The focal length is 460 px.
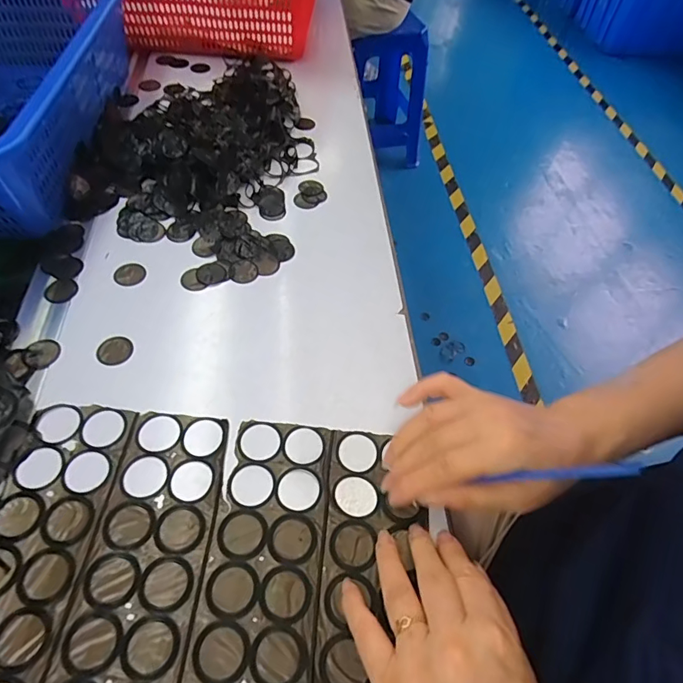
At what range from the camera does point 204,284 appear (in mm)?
433

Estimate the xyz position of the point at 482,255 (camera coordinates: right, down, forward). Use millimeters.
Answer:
(465, -281, 1527)

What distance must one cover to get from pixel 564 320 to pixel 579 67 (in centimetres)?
169.5

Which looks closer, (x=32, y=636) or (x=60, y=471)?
(x=32, y=636)

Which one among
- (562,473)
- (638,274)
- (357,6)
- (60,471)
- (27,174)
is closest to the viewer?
(562,473)

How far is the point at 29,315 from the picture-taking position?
400mm

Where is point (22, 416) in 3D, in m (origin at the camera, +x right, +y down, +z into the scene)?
(-0.246, 0.058, 0.358)

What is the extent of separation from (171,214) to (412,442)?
34.1 cm

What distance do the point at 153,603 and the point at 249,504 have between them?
8.0 cm

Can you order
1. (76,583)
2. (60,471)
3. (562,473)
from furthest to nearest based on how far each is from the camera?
(60,471) → (76,583) → (562,473)

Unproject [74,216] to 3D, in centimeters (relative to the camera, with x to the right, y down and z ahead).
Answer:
(-26.9, -12.6, 46.8)

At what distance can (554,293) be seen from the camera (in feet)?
4.81

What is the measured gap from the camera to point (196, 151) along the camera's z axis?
49.9cm

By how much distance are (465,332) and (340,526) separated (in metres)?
1.08

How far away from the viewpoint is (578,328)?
1379 millimetres

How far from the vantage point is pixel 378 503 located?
0.33 m

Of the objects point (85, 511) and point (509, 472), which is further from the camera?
point (85, 511)

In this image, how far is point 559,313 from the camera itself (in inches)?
55.41

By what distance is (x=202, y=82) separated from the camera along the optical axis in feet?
2.08

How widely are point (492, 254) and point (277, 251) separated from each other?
4.004ft

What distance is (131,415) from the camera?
1.161 feet

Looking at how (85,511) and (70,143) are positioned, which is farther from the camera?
(70,143)

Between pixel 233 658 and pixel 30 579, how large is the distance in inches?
5.31
